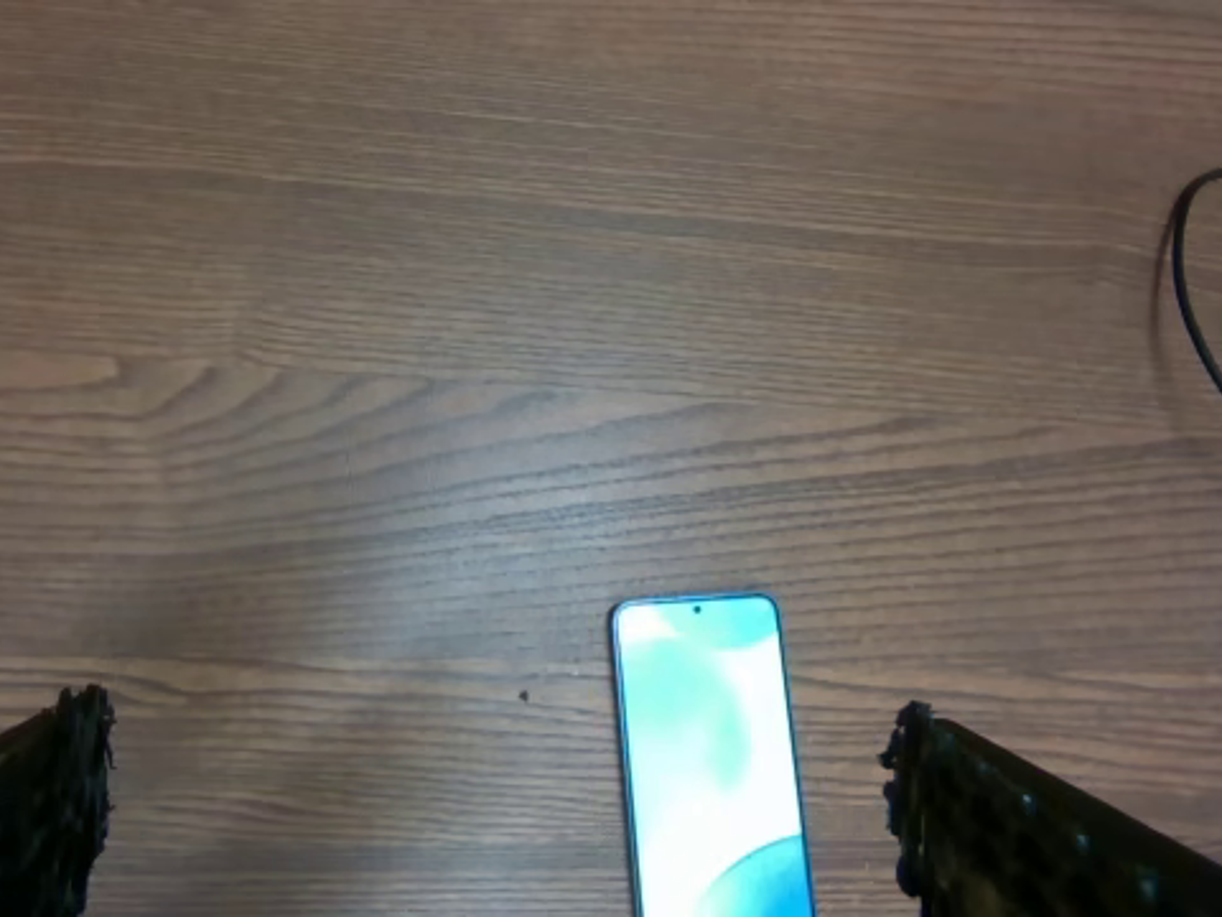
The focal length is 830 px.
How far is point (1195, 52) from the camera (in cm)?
47.4
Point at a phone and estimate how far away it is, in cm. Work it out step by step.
Pixel: (701, 683)
Edge pixels: (625, 766), (793, 752)
Span in the image = sqrt((793 - 625)^2 + (766 - 752)^2) = 169 px
True span: about 7.3 cm
Distance from the camera = focal length * true span / span in the image = 830 * 7.3 / 169 = 35.9 cm
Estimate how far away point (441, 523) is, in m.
0.35
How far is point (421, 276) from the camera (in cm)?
37.5
